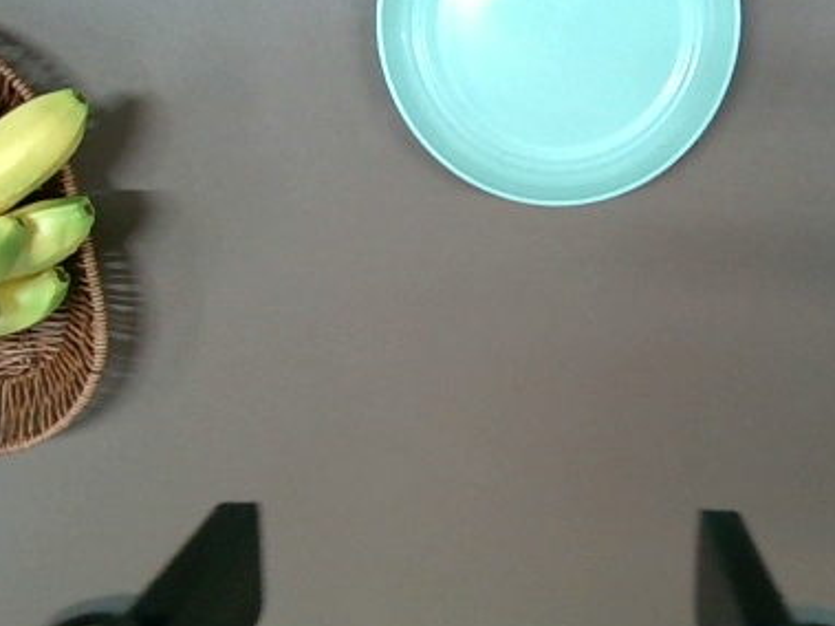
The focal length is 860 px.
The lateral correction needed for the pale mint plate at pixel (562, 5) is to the right.
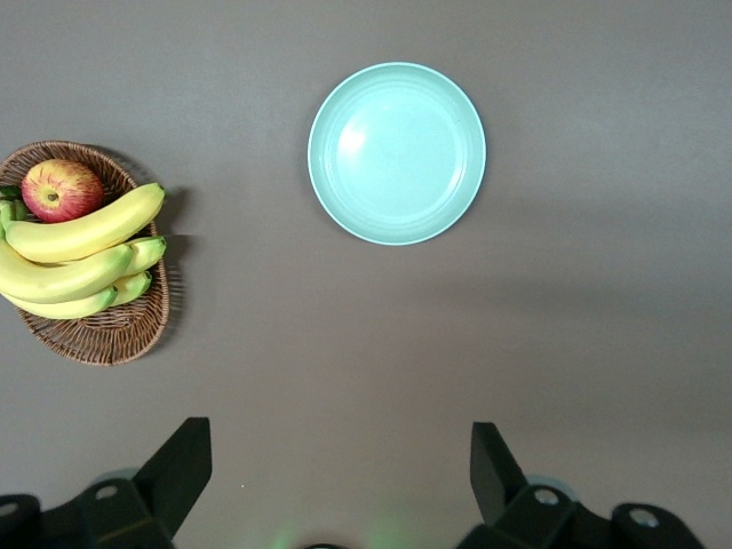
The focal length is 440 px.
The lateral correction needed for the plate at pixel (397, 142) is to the right.
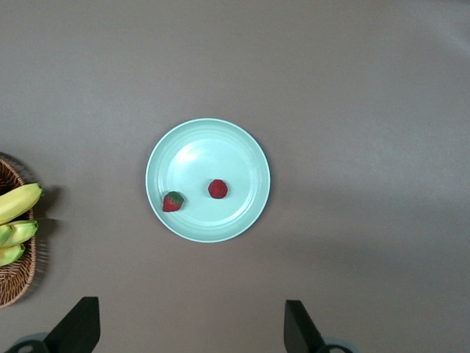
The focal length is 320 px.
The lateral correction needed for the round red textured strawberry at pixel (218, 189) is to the right.
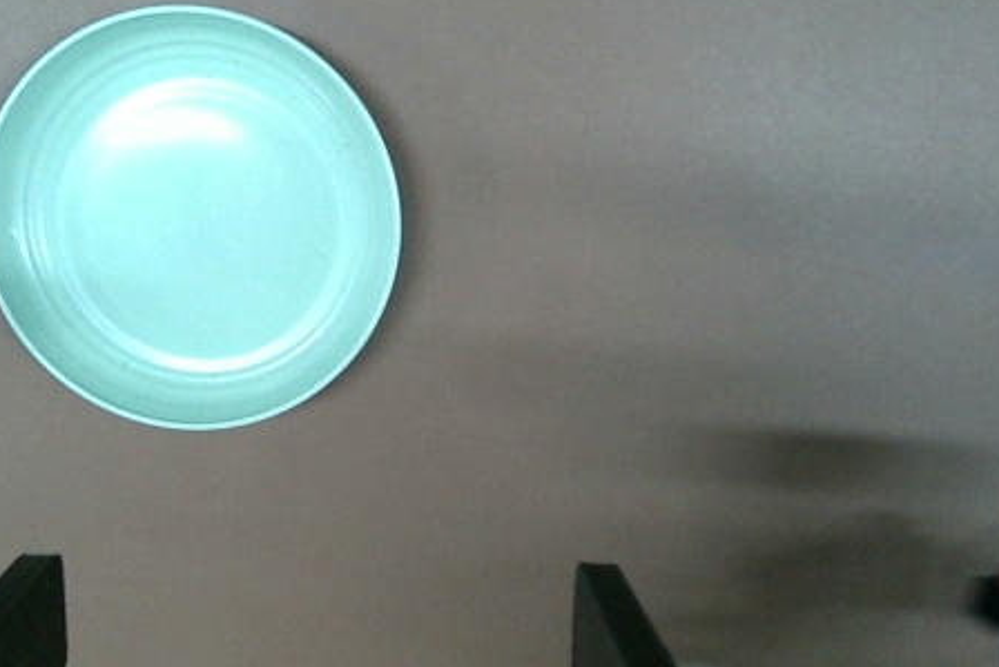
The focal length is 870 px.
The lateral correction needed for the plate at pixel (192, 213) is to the left.
